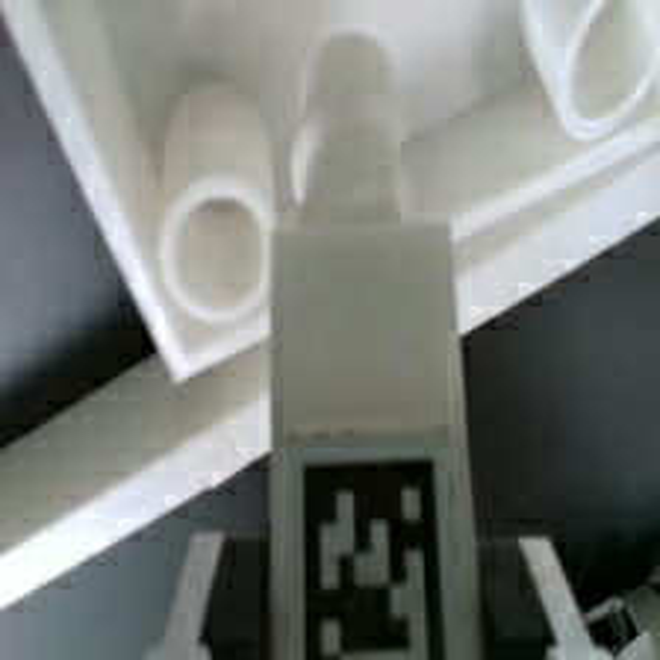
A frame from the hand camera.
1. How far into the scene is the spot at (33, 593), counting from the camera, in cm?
About 25 centimetres
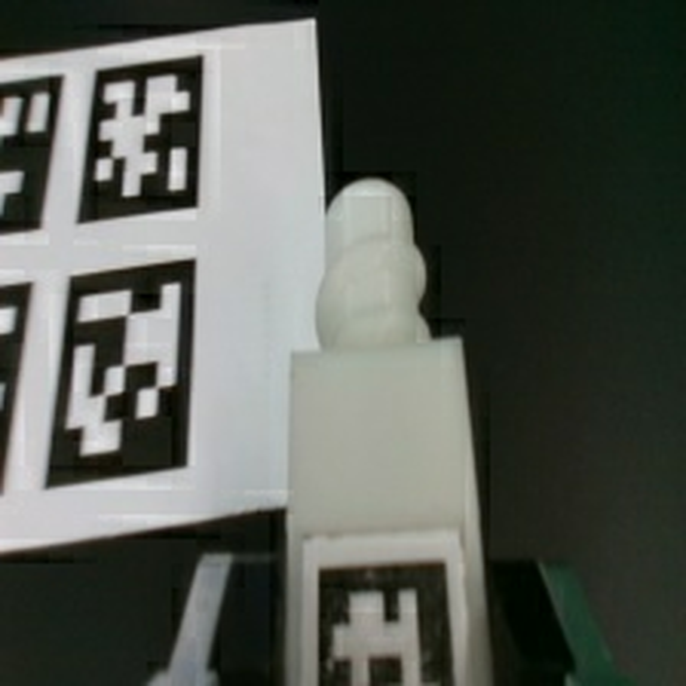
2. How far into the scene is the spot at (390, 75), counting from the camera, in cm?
About 21 centimetres
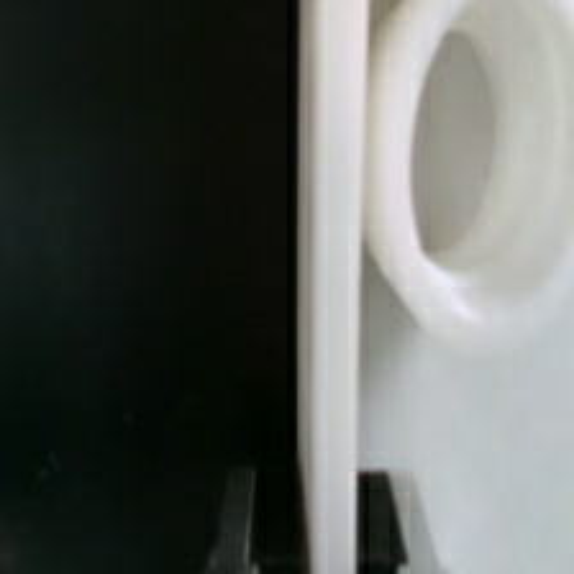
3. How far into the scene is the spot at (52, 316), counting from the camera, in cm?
About 8 centimetres
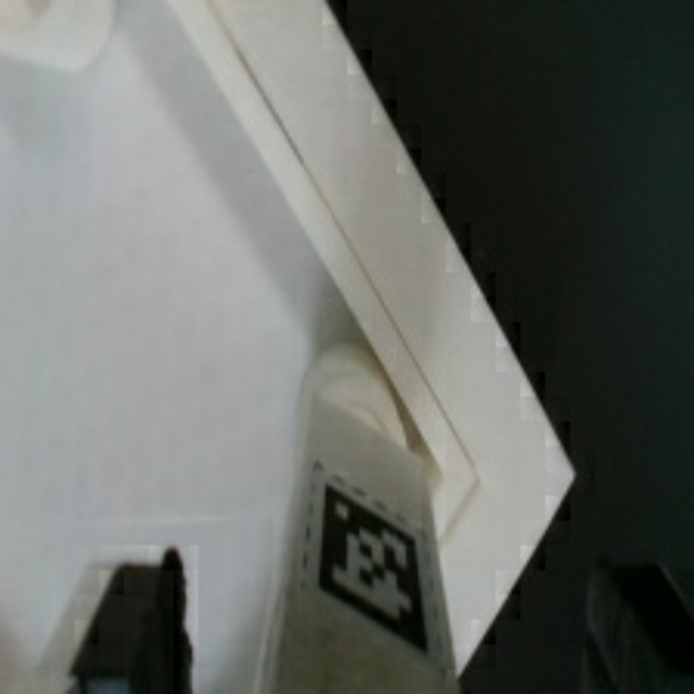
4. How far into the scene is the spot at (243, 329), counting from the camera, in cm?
About 16 centimetres
